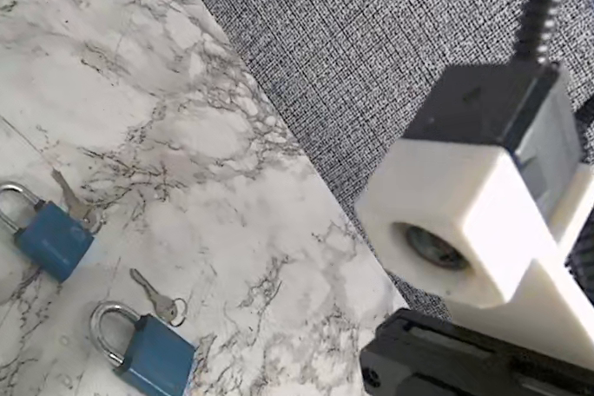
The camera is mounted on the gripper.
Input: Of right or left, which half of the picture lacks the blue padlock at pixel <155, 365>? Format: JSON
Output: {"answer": "right"}
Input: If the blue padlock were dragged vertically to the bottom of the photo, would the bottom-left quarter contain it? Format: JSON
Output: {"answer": "yes"}
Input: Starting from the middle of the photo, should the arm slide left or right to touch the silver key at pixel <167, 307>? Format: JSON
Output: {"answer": "left"}
